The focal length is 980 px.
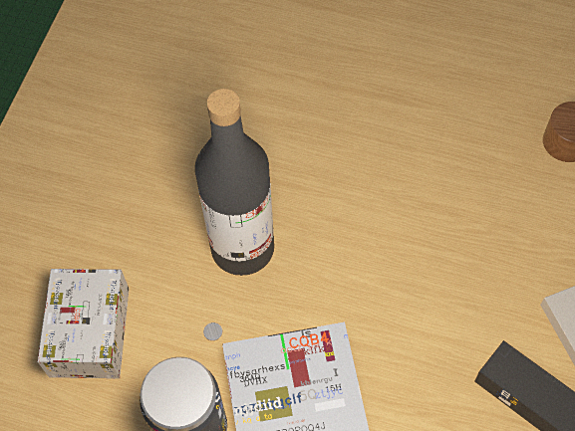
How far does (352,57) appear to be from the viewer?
128.7 centimetres

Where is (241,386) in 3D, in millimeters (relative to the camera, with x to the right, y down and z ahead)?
(-50, 185, 1052)

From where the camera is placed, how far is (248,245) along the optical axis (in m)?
1.07

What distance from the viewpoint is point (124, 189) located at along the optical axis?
1.20 m

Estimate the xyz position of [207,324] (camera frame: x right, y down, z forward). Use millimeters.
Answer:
(-91, 125, 1112)

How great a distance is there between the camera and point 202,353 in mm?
1098

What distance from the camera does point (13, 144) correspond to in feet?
4.04

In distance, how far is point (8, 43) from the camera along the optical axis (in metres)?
2.46

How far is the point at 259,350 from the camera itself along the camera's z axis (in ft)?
3.51

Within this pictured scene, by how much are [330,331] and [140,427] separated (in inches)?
9.16

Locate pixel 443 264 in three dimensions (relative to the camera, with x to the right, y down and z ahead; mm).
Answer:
(184, 57, 1144)

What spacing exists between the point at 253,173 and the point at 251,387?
0.793 feet

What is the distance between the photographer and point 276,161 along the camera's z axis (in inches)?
47.80

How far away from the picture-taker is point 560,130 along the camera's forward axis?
117.2cm
